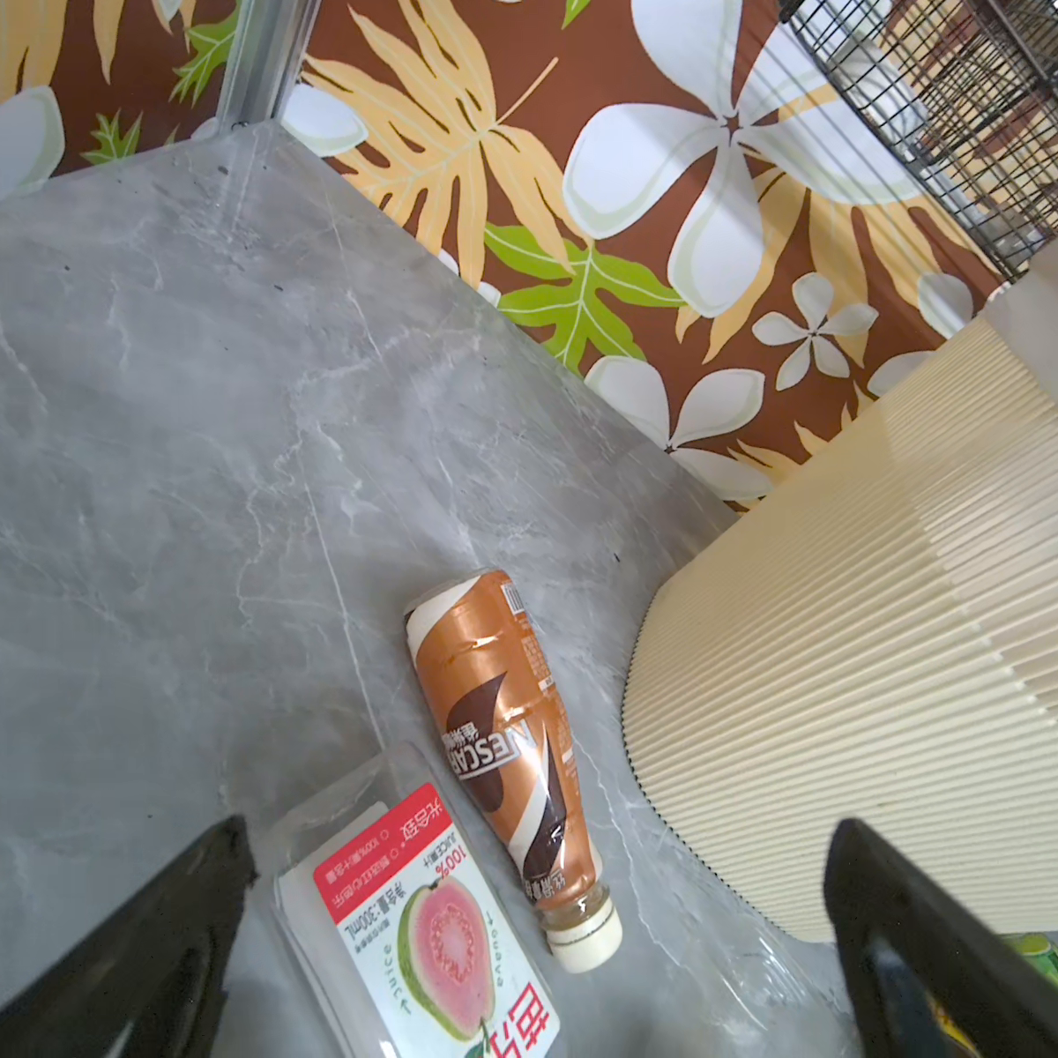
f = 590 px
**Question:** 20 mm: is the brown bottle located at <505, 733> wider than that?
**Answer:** Yes.

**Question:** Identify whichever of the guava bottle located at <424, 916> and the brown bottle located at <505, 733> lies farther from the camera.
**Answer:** Looks like the brown bottle.

